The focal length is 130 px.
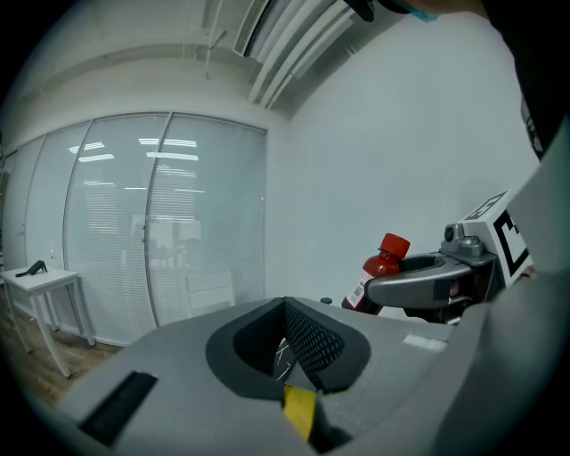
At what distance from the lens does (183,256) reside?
3.194ft

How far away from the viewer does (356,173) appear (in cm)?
71.6

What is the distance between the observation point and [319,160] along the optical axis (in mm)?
997

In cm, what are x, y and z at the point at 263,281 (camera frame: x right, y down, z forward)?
(-21.5, 54.3, 131.1)

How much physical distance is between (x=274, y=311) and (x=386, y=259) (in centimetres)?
12.4

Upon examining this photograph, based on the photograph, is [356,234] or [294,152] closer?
[356,234]

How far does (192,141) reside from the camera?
1.00m

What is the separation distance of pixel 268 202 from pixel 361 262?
978 mm

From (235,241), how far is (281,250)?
0.47 meters

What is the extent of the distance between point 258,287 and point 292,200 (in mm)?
929

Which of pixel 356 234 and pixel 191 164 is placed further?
pixel 191 164

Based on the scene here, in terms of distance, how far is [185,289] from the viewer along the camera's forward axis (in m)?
0.74

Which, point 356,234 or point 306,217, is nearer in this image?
point 356,234

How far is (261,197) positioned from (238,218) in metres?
0.32

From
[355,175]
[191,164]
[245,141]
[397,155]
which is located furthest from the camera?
[245,141]

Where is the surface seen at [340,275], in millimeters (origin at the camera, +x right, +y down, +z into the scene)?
(354, 294, 783)

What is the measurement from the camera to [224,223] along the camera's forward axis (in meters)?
1.15

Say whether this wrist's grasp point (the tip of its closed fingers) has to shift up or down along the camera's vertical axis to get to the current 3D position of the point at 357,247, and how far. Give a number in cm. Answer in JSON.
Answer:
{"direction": "down", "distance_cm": 5.1}

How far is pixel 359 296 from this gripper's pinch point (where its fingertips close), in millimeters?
72

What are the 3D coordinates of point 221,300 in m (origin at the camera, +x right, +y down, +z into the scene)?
(-0.480, 0.549, 0.901)

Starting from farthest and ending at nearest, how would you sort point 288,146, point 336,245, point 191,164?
1. point 288,146
2. point 191,164
3. point 336,245

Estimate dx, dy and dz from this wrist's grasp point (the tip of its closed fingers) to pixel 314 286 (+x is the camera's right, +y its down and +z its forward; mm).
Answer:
(224, 384, 852)

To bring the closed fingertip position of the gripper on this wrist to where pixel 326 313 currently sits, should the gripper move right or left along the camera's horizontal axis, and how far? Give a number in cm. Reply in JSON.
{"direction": "right", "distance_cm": 1.8}

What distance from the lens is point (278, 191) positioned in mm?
1374

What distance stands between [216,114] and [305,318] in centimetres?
173.0

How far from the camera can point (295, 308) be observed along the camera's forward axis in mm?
89

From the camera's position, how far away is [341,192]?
817mm
